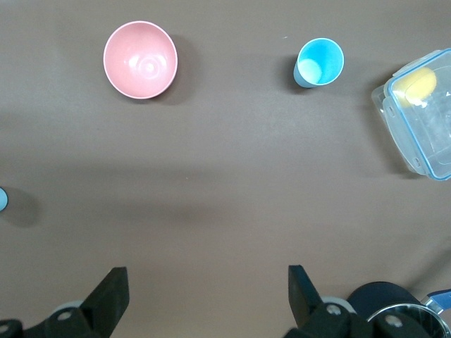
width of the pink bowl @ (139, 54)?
Roughly 13.4 centimetres.
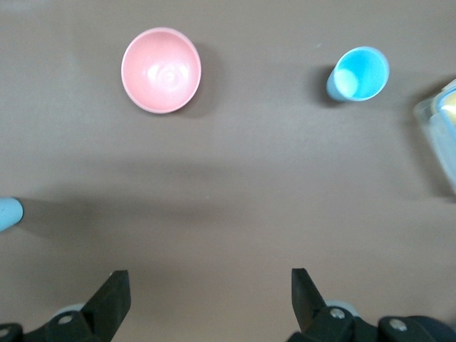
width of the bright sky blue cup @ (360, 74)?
Roughly 8.2 centimetres.
